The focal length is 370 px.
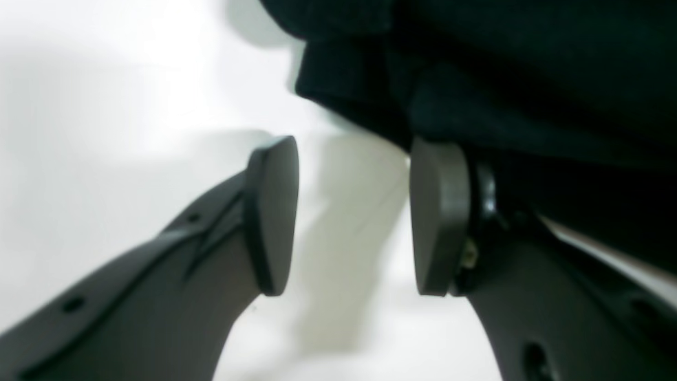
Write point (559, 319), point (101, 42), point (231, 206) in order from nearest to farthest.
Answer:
point (559, 319)
point (231, 206)
point (101, 42)

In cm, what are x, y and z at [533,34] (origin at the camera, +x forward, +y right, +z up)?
(10.1, 5.5, 4.4)

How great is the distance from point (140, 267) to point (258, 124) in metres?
0.068

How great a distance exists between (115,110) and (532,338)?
136mm

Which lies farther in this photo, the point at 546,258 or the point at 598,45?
the point at 598,45

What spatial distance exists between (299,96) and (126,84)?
0.056m

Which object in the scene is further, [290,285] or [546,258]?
[290,285]

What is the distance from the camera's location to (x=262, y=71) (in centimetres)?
12.2

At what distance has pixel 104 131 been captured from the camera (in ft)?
0.423

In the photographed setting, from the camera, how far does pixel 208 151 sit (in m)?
0.128

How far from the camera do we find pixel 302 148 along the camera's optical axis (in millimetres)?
126

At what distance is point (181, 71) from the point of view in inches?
4.87

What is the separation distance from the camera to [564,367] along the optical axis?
0.062m

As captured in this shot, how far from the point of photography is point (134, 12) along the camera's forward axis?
0.397 ft

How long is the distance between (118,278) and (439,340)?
111 mm

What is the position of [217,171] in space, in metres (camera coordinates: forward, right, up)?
(0.129, -0.041, 0.006)

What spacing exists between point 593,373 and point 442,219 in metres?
0.038

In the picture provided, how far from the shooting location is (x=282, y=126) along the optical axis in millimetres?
125

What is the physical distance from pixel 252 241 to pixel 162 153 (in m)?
0.060

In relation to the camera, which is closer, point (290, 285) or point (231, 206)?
point (231, 206)

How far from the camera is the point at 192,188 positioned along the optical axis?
13.1cm

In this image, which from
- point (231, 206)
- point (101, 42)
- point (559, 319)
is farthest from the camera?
point (101, 42)

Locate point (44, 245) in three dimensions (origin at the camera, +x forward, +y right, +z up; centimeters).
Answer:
(13.8, -10.3, -1.9)
